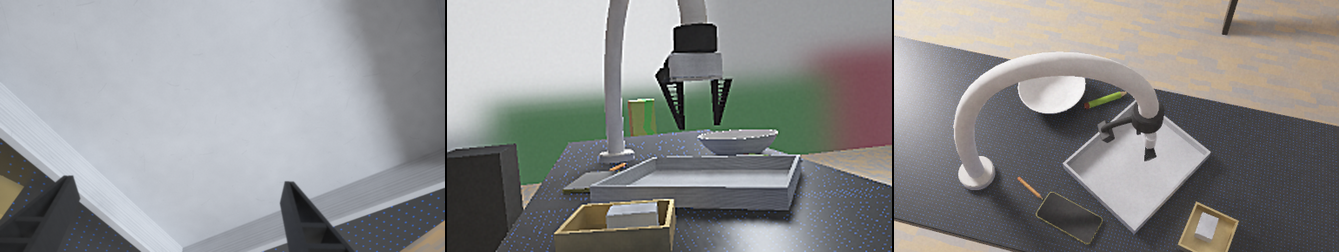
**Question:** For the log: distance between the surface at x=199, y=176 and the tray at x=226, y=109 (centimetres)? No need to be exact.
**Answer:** Around 6 cm.

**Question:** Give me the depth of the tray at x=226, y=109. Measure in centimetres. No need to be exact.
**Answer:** Around 20 cm.

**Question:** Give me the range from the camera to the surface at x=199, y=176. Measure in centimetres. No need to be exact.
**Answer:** Around 24 cm.

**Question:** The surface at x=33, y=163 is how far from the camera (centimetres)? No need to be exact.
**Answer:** Around 19 cm.

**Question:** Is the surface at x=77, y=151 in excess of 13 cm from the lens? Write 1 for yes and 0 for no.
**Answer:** 1

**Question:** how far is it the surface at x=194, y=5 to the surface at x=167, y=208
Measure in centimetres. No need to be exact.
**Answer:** Around 16 cm.

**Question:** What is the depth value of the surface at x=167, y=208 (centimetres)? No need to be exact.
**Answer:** Around 26 cm.

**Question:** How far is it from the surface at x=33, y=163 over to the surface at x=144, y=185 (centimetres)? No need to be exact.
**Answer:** Around 8 cm.

